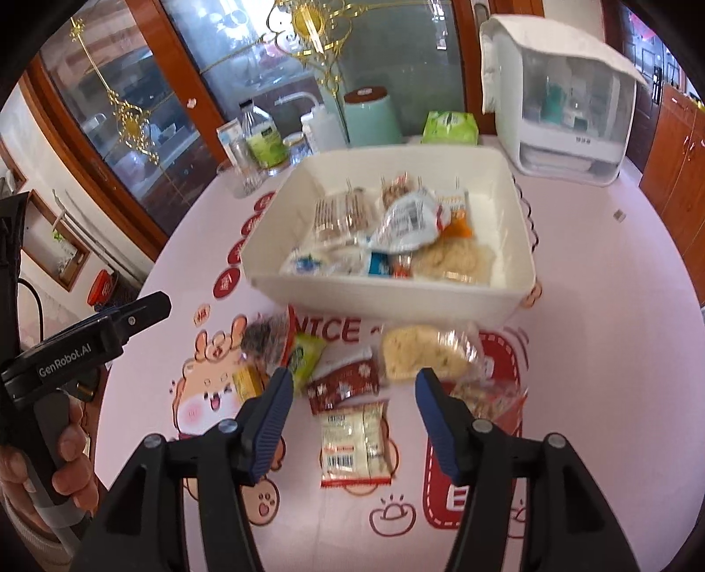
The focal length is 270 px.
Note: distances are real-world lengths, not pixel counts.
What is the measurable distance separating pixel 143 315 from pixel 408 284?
0.649ft

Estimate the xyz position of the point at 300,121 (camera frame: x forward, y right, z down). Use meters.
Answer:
(0.565, -0.126, -0.406)

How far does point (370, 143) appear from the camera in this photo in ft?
1.59

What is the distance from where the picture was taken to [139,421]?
0.990 ft

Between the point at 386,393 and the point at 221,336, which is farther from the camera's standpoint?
the point at 221,336

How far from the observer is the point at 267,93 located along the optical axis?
1.638ft

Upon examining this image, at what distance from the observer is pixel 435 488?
0.19 meters

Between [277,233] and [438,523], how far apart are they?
0.39 metres

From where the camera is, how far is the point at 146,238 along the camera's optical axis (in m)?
1.03

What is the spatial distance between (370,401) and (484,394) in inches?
4.49

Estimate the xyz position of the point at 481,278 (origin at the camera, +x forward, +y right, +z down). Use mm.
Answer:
(282, 146, -10)

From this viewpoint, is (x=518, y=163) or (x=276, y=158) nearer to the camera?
(x=518, y=163)

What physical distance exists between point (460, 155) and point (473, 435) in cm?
37.0

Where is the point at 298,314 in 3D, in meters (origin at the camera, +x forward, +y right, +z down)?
(0.338, -0.069, 0.036)

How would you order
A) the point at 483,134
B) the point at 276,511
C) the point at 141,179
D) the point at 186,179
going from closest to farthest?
the point at 276,511 → the point at 483,134 → the point at 141,179 → the point at 186,179

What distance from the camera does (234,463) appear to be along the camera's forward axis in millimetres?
61

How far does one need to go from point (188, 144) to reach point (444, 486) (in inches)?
76.28

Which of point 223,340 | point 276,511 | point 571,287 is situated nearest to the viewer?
point 276,511

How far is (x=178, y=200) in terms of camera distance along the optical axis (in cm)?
125.1

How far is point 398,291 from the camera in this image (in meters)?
0.23

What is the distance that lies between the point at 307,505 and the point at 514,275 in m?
0.32

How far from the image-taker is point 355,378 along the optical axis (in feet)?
0.83

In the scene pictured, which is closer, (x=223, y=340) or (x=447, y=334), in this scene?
(x=447, y=334)
